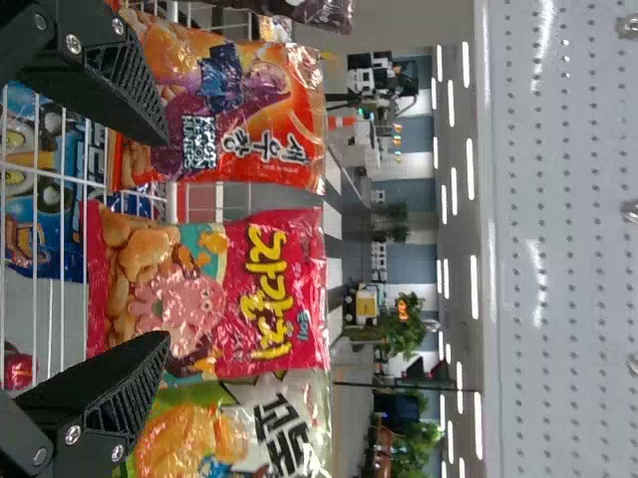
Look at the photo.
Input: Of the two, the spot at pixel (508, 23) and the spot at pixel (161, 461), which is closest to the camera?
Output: spot at pixel (161, 461)
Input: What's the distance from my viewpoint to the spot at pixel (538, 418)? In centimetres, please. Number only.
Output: 37.2
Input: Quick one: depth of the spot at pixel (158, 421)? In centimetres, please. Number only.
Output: 33.8
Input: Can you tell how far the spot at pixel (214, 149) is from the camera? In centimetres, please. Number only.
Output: 37.6
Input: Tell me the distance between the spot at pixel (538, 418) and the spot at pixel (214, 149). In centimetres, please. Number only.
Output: 40.3
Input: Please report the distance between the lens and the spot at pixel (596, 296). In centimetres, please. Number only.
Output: 36.6
